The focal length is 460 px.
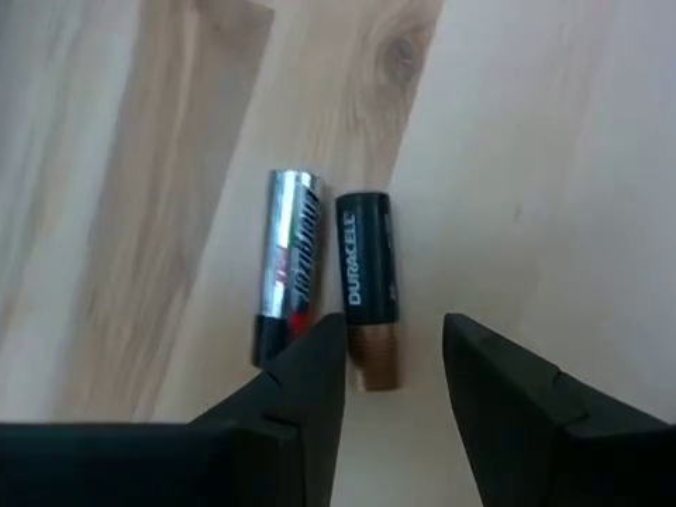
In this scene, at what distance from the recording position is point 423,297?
0.118 metres

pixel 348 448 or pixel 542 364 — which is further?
pixel 348 448

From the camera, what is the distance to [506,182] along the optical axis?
0.384 feet

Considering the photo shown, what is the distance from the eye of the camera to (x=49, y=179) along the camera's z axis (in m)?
0.126

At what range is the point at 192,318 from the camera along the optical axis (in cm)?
12.2

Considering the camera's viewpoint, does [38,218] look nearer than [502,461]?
No

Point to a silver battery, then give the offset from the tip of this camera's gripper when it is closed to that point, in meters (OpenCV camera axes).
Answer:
(288, 268), offset (-0.025, -0.017, 0.003)

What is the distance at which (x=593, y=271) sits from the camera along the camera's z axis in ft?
0.378

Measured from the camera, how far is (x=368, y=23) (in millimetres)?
120

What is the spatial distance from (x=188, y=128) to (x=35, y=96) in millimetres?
44

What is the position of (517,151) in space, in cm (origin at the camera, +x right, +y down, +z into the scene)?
(4.6, -2.6, 11.7)

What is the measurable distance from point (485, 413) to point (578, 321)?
0.054m

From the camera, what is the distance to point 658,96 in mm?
114

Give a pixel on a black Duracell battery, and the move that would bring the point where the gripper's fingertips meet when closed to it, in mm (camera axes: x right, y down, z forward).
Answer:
[369,282], offset (-5, -13, 2)

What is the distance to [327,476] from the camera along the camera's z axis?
85mm

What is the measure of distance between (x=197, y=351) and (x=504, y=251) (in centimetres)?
8.5

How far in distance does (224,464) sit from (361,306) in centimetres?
7.7

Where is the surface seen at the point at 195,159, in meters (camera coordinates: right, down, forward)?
(-0.038, -0.025, 0.123)
